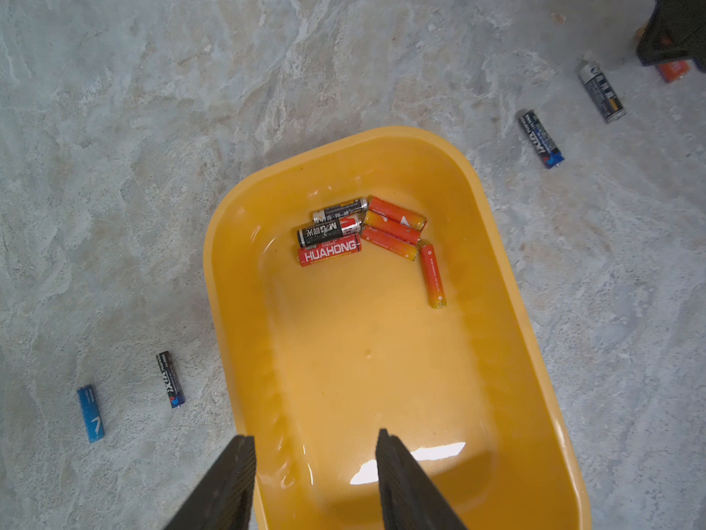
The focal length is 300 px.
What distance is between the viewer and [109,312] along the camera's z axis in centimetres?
22.8

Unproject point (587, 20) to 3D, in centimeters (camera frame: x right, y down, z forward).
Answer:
(17.0, -16.8, 24.6)

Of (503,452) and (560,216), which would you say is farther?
(560,216)

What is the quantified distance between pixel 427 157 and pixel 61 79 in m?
0.34

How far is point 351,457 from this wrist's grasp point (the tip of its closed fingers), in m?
0.14

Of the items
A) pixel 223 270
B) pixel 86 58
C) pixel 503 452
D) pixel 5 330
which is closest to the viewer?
pixel 223 270

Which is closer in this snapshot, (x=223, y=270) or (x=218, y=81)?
(x=223, y=270)

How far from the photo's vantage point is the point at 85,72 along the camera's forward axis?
0.25 meters

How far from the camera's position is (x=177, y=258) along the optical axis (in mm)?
233

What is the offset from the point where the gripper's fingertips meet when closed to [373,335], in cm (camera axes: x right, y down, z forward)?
(2.5, -0.4, 12.7)

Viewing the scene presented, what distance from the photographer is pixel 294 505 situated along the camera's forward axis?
0.18m

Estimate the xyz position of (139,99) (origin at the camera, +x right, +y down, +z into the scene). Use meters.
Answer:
(-0.189, -0.137, 0.245)

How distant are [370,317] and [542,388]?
0.11 meters

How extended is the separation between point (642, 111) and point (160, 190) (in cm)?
37.0

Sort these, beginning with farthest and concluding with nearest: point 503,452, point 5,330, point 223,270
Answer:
1. point 5,330
2. point 503,452
3. point 223,270

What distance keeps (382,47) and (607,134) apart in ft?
0.57

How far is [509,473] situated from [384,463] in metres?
0.17

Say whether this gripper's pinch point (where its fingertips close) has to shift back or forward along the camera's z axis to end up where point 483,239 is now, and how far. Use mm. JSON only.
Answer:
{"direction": "forward", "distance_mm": 77}

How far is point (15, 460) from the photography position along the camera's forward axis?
0.705ft

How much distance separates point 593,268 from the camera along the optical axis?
22.7 centimetres

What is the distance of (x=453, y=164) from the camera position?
17.5 centimetres

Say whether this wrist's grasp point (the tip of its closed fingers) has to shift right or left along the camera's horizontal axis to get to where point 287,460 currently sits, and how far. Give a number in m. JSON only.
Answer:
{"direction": "left", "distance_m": 0.033}

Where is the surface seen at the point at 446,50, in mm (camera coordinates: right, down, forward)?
(71, -156, 246)

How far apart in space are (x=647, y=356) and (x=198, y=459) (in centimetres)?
32.6

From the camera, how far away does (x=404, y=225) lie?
22.3 cm

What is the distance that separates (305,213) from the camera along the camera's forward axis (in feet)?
0.74

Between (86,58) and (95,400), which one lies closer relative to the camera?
(95,400)
